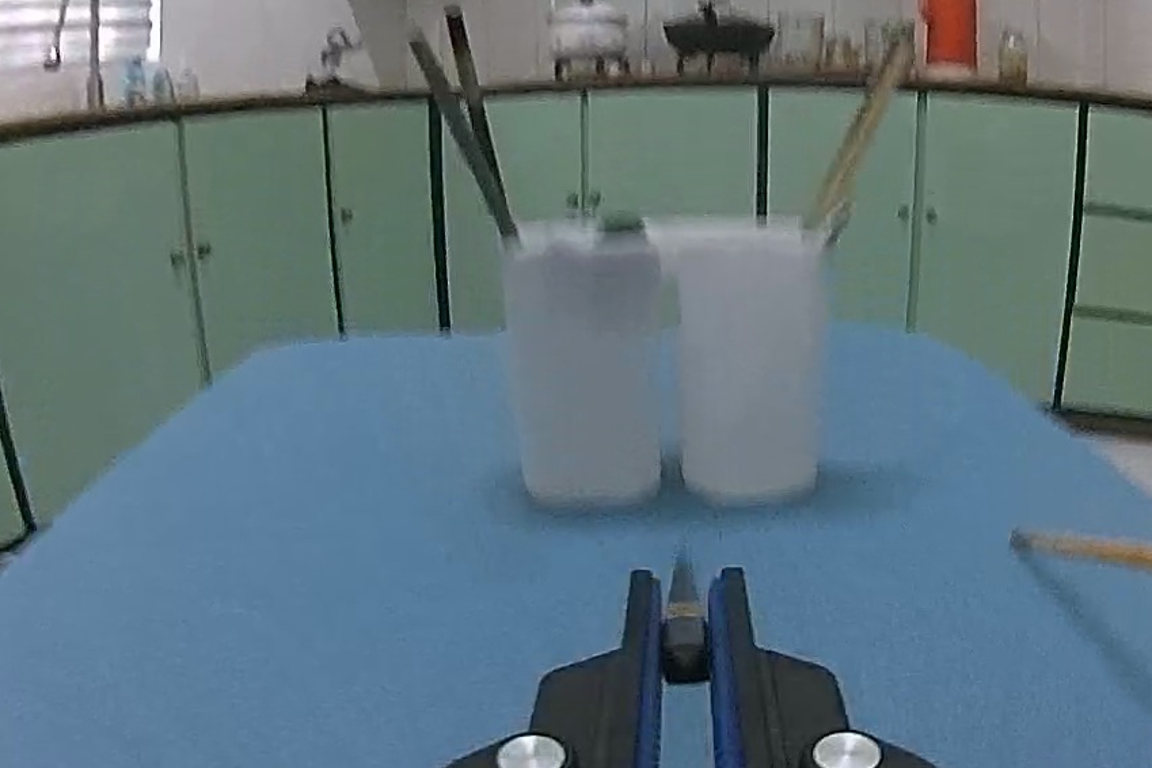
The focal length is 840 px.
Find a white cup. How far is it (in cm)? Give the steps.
Pixel: (581, 292)
Endpoints: (508, 365), (653, 365)
Size in pixels = 653 - 508 = 145 px
Actual size ≈ 6.5 cm
Depth = focal length × actual size / size in pixels = 840 × 6.5 / 145 = 37.7 cm
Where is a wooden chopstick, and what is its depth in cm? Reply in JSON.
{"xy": [1078, 548], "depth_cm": 32.0}
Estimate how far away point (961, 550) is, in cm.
33.9
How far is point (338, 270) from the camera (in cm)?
189.1
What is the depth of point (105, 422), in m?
1.29
